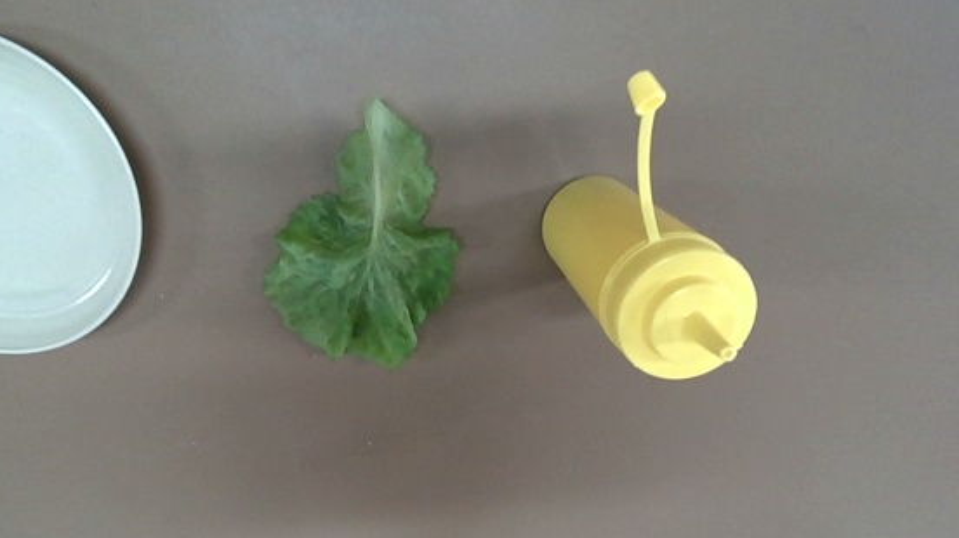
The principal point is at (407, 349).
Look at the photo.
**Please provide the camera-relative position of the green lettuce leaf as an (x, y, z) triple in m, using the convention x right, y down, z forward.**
-0.028, -0.055, 0.428

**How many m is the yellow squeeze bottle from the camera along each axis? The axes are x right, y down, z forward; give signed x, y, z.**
0.106, -0.027, 0.286

